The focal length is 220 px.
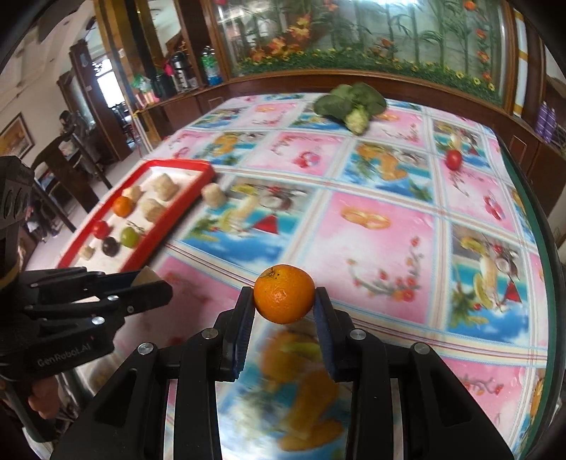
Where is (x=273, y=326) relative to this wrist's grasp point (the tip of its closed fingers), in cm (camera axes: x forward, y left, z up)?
(3.0, 0.7, -3.4)

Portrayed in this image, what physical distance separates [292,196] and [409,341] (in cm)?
19.3

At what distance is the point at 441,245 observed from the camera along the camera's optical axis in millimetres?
173

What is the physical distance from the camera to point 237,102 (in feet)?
1.808

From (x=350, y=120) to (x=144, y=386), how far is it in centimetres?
39.6

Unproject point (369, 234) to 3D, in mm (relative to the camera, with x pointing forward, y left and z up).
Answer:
(198, -85, 2)

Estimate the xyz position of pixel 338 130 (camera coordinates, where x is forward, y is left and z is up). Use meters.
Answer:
(0.346, -0.102, 0.188)

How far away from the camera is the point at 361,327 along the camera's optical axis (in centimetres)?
14.7

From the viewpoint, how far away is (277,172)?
287mm

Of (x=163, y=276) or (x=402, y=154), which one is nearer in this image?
(x=163, y=276)

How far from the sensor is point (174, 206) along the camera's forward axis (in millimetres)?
235

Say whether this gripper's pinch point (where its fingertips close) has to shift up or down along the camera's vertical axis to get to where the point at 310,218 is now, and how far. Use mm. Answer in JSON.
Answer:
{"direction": "up", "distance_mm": 55}

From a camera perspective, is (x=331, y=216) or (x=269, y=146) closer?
(x=331, y=216)

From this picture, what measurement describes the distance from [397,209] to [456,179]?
0.135 m

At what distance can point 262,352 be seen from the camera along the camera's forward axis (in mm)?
147

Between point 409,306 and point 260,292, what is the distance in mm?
123

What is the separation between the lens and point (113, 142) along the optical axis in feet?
8.304

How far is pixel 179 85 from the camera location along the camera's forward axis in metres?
1.302

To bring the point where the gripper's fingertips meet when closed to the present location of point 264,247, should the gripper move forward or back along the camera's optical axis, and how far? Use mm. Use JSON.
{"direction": "forward", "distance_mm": 81}

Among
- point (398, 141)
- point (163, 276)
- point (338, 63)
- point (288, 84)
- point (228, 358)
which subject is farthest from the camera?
point (288, 84)

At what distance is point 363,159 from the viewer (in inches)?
10.90

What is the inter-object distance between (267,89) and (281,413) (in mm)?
1452

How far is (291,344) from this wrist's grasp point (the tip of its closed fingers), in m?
0.048

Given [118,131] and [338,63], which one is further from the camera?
[118,131]

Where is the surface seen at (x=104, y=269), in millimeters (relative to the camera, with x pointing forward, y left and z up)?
(225, 244, -46)

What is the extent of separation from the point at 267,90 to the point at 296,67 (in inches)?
9.41

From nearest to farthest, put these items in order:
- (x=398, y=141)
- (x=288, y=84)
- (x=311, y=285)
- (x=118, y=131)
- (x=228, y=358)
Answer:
(x=228, y=358)
(x=311, y=285)
(x=398, y=141)
(x=288, y=84)
(x=118, y=131)
